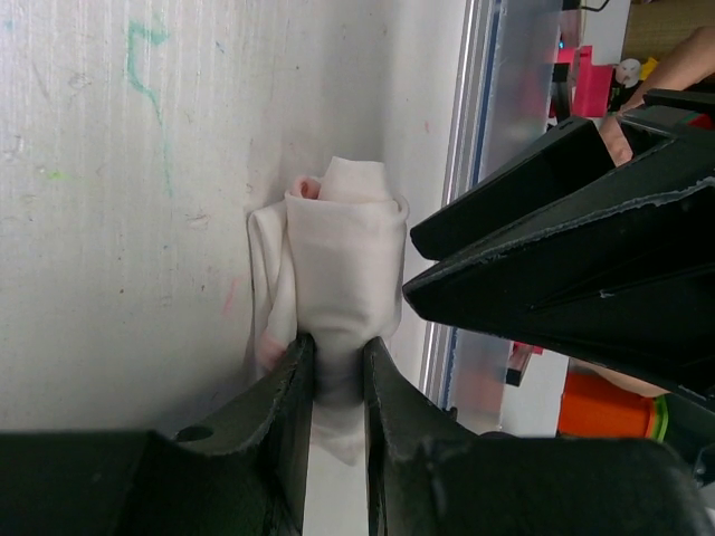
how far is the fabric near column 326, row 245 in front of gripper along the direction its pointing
roughly 0.7 cm

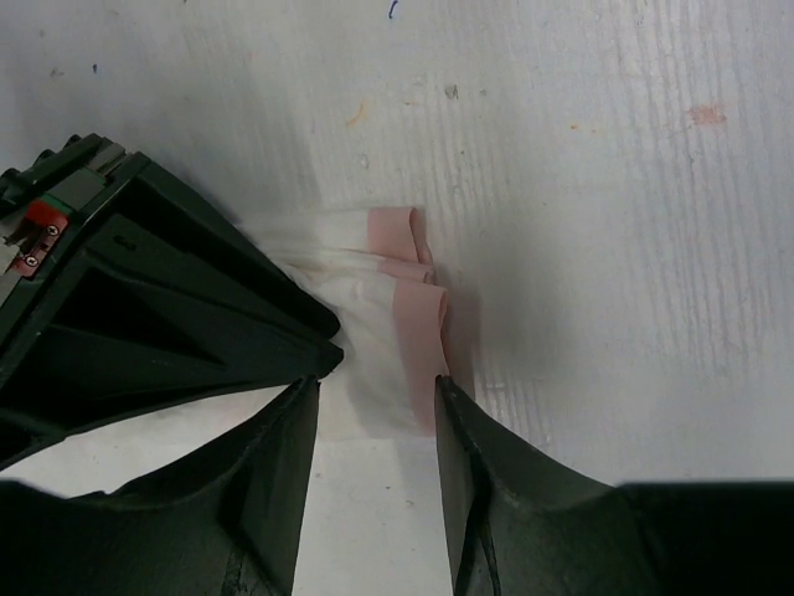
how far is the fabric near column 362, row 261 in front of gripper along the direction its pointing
roughly 4.3 cm

